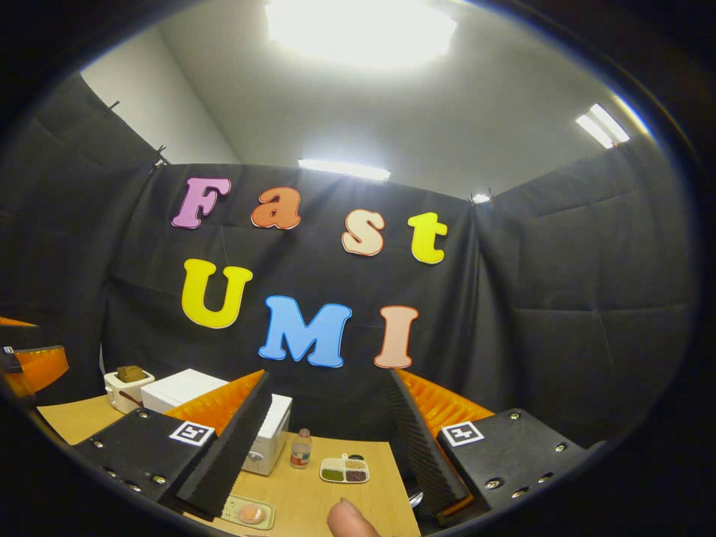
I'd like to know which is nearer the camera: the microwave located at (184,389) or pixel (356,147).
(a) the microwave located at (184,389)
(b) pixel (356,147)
(a)
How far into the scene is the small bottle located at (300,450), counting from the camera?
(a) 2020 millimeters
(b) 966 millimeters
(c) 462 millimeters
(c)
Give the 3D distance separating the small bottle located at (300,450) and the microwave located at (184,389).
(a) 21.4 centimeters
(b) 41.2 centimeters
(b)
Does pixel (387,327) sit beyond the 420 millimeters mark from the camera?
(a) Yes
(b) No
(a)
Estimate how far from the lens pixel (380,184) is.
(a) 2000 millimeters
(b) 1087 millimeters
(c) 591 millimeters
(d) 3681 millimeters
(b)
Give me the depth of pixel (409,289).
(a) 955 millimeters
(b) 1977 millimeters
(a)
